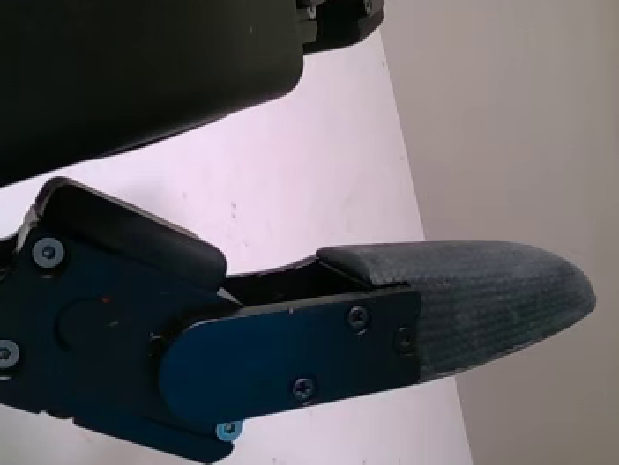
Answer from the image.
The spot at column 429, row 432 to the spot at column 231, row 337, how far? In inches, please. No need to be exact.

About 19 in, straight-line.

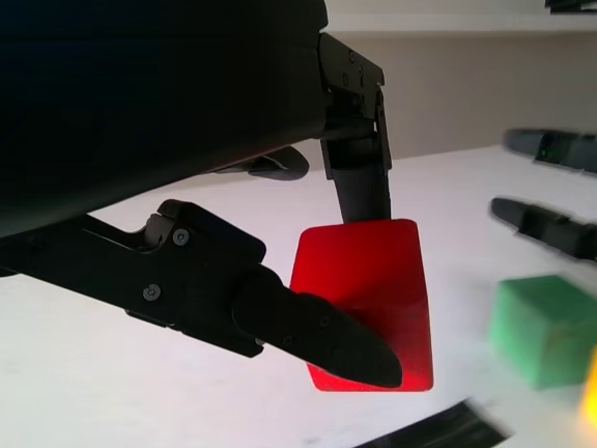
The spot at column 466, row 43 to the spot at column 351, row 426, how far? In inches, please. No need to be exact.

About 24 in, straight-line.

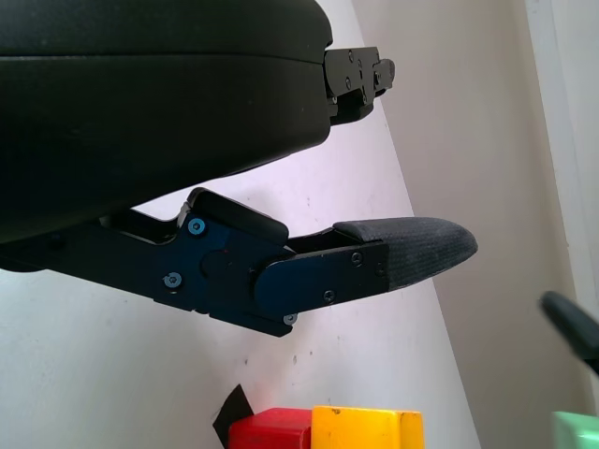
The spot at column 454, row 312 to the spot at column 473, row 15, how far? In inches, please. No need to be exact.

About 17 in, straight-line.

